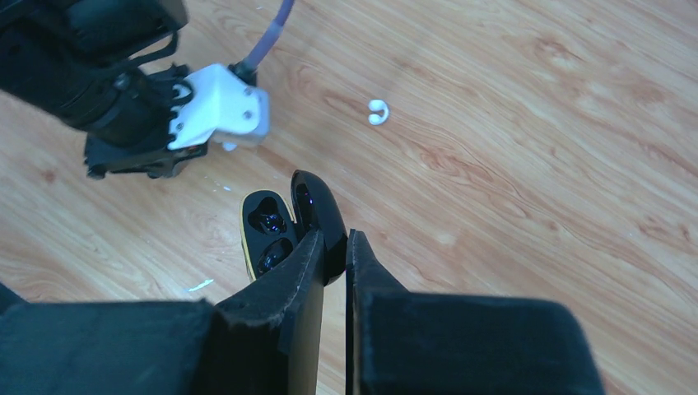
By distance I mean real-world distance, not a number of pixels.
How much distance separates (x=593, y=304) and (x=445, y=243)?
0.542ft

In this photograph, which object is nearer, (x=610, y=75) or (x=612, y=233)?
(x=612, y=233)

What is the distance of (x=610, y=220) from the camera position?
0.378 meters

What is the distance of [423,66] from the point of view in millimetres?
405

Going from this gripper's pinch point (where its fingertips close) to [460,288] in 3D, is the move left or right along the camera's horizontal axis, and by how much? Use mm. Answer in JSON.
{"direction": "right", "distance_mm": 126}

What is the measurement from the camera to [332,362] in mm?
357

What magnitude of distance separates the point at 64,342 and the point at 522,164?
0.421 m

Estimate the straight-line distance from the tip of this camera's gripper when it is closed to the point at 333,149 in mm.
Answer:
251

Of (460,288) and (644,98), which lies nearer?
(460,288)

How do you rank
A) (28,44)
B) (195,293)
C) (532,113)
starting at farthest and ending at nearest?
1. (532,113)
2. (195,293)
3. (28,44)

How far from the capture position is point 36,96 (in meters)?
0.210

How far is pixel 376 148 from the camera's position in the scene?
1.281 feet

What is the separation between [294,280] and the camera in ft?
0.300

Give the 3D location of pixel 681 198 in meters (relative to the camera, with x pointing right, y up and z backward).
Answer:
(0.367, -0.004, -0.382)

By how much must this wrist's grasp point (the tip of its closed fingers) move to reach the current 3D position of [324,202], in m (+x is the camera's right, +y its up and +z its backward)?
(-0.003, 0.015, 0.003)

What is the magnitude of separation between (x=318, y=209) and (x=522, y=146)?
1.080 feet

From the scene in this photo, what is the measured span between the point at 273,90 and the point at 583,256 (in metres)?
0.384

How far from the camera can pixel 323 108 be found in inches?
15.66

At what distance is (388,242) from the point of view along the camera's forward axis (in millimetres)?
375

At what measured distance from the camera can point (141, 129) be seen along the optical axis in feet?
0.865

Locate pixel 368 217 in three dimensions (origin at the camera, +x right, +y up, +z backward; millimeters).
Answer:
(25, -24, -379)

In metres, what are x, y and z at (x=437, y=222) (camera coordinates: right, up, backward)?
(0.099, -0.029, -0.378)

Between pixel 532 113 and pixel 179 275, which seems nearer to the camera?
pixel 179 275

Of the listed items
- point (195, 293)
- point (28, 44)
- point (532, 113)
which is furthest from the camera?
point (532, 113)

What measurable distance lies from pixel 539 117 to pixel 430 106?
0.407 feet

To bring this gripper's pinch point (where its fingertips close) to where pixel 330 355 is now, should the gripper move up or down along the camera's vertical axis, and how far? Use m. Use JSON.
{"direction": "down", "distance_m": 0.145}

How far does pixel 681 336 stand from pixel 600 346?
0.276 ft
